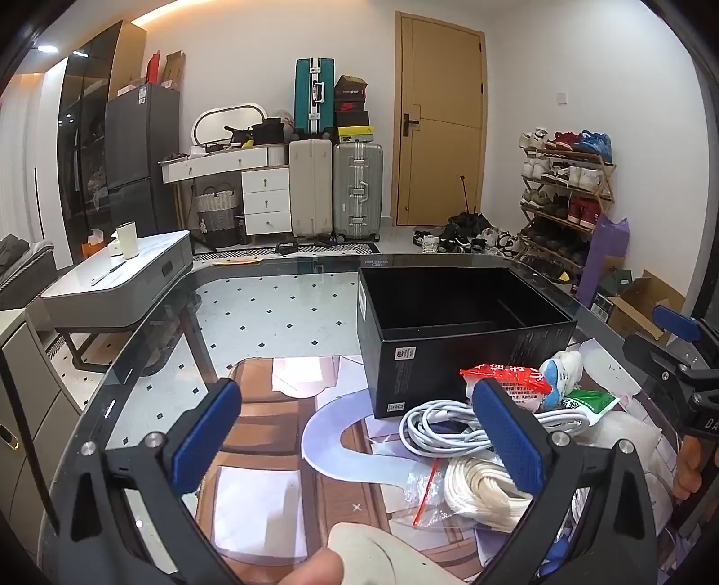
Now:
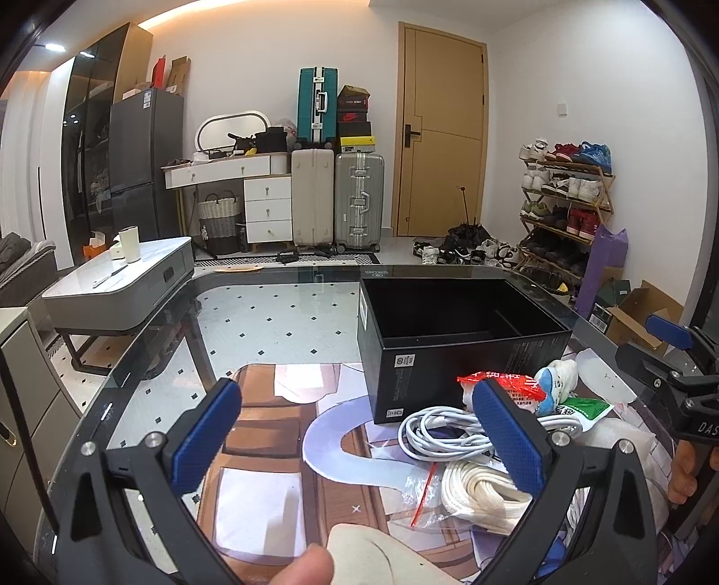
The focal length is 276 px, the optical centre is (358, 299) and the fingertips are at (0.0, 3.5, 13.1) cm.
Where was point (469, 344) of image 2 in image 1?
[472, 335]
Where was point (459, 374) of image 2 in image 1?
[462, 366]
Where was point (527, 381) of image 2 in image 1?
[532, 374]
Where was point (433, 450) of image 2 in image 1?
[436, 445]
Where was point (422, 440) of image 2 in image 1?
[424, 435]
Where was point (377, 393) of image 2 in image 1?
[377, 386]
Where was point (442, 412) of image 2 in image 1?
[444, 406]
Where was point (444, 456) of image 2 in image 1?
[447, 452]
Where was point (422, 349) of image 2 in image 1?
[423, 341]
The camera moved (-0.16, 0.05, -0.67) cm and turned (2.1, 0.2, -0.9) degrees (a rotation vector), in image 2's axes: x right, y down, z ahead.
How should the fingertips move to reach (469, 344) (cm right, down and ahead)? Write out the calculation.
Match in image 1: (472, 335)
Lens distortion: small
Without the rotation = (472, 335) rotated by (-2.1, -0.2, 0.9) degrees = (471, 347)
Disparity in y = 347 - 344 = 3 px, too small to triangulate
Estimated depth ≈ 16.8 cm
Right of the camera ≈ 7.3 cm
Down from the camera ≈ 2.9 cm
From the fingertips = (right, down, depth) - fingertips = (7.3, 2.9, 16.8) - (0.0, 3.5, 13.1) = (7.3, -0.6, 3.7) cm
Is that point where the fingertips would close? no
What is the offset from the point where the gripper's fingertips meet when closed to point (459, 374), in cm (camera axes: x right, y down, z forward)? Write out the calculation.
Match in image 1: (462, 366)
Lens distortion: small
Without the rotation = (462, 366) rotated by (-2.1, -0.2, 0.9) degrees = (461, 378)
Disparity in y = 378 - 374 = 4 px, too small to triangulate
Estimated depth ≈ 17.7 cm
Right of the camera ≈ 7.0 cm
Down from the camera ≈ 5.2 cm
From the fingertips = (right, down, depth) - fingertips = (7.0, 5.2, 17.7) - (0.0, 3.5, 13.1) = (7.0, 1.7, 4.6) cm
Is that point where the fingertips would close? no
